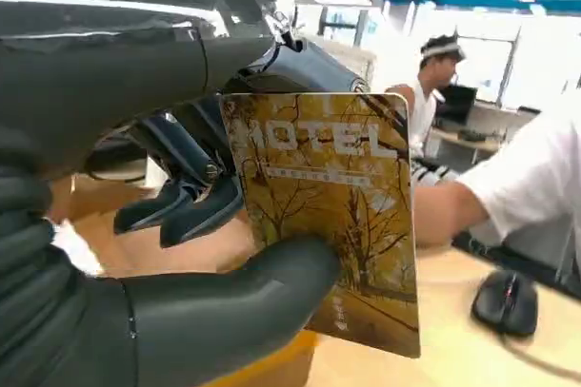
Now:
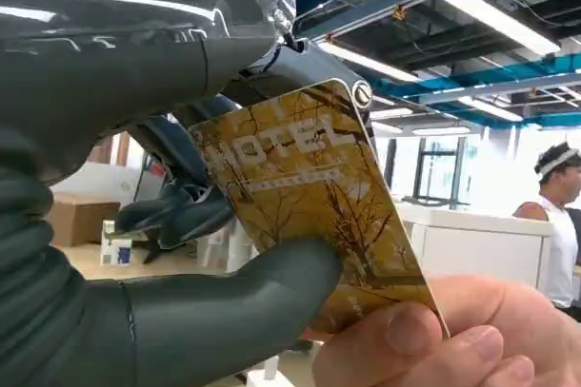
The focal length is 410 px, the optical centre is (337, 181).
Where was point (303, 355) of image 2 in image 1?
hidden
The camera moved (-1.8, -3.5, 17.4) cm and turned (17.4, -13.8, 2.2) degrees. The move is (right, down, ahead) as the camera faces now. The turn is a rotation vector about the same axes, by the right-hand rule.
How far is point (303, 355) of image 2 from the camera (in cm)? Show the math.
Same point in image 1: hidden, so can't triangulate
Estimated depth ~ 61.1 cm
